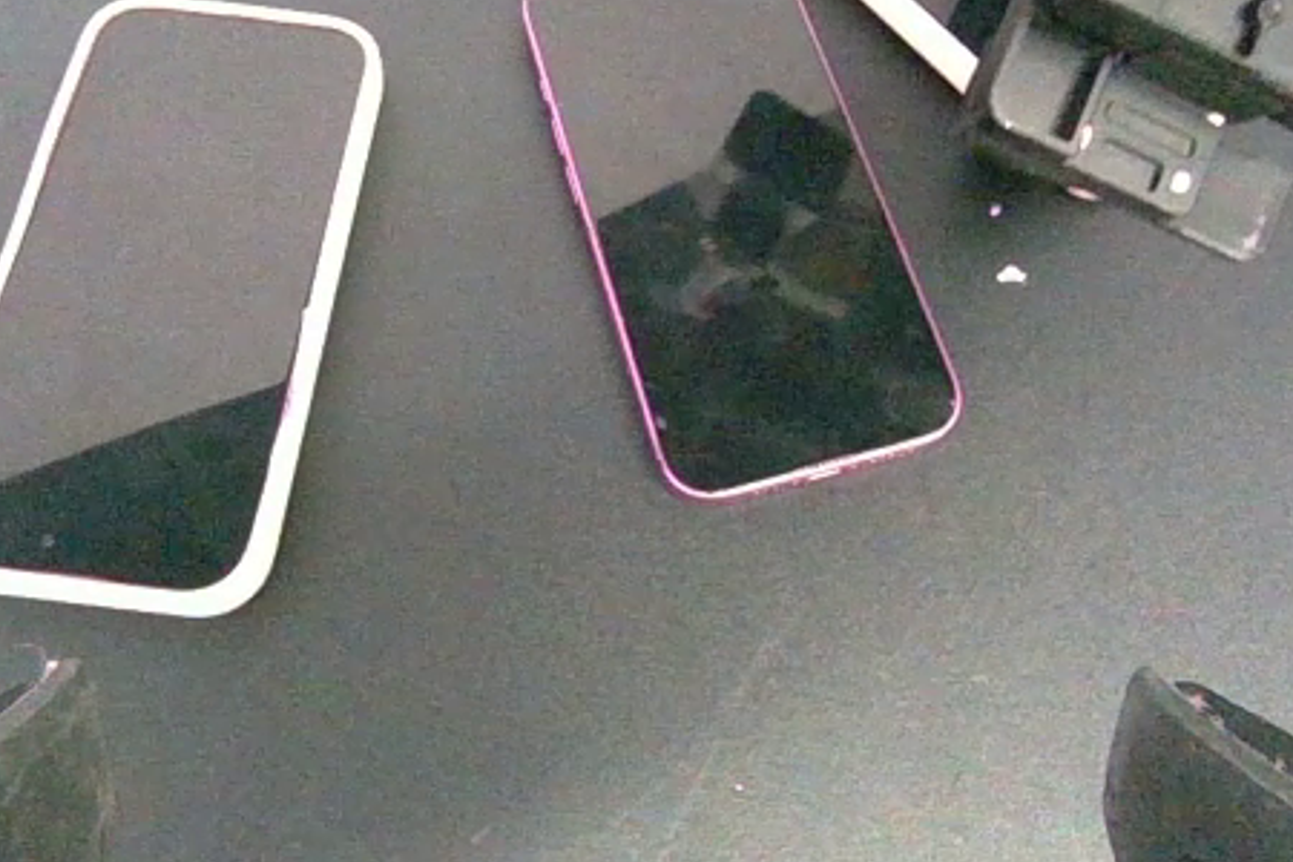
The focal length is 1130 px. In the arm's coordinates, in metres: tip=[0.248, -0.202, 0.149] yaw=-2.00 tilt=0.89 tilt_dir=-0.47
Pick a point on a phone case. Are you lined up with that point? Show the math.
Phone case: pixel (237, 587)
Going straight down, the gripper lands at: (574, 820)
Error right in the picture ~ -0.071 m
Error up in the picture ~ 0.043 m
Picture right, in the arm's axes = (cos(yaw), sin(yaw)) = (cos(-2.00), sin(-2.00)) = (-0.416, -0.909)
Picture up, in the arm's axes = (-sin(yaw), cos(yaw)) = (0.909, -0.416)
Move = error right * picture right + error up * picture up = -0.071 * (-0.416, -0.909) + 0.043 * (0.909, -0.416) = (0.069, 0.047) m
Goal = tip + move = (0.248, -0.202) + (0.069, 0.047) = (0.317, -0.155) m
Length of the move = sqrt(0.069**2 + 0.047**2) = 0.083 m
Lined up (within 0.02 m)? 0.083 >= 0.02, so no
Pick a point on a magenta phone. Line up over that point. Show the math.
Magenta phone: pixel (785, 360)
Going straight down, the gripper lands at: (574, 820)
Error right in the picture ~ 0.045 m
Error up in the picture ~ 0.098 m
Picture right, in the arm's axes = (cos(yaw), sin(yaw)) = (cos(-2.00), sin(-2.00)) = (-0.416, -0.909)
Picture up, in the arm's axes = (-sin(yaw), cos(yaw)) = (0.909, -0.416)
Move = error right * picture right + error up * picture up = 0.045 * (-0.416, -0.909) + 0.098 * (0.909, -0.416) = (0.070, -0.082) m
Goal = tip + move = (0.248, -0.202) + (0.070, -0.082) = (0.318, -0.284) m
Length of the move = sqrt(0.070**2 + (-0.082)**2) = 0.108 m
Lined up before moving (within 0.02 m)? 0.108 >= 0.02, so no
